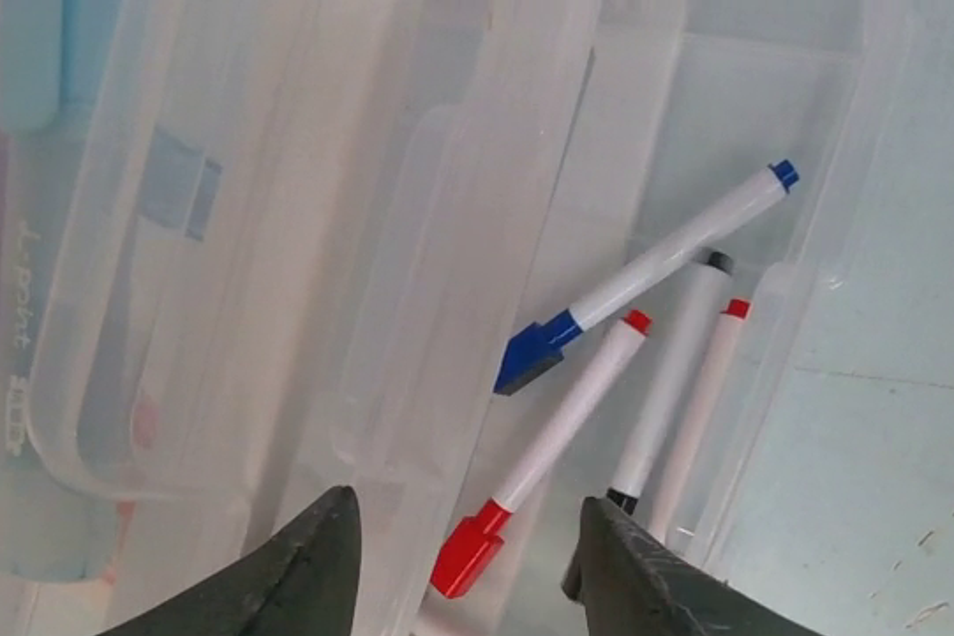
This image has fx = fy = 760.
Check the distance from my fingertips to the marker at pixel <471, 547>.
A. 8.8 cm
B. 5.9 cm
A. 8.8 cm
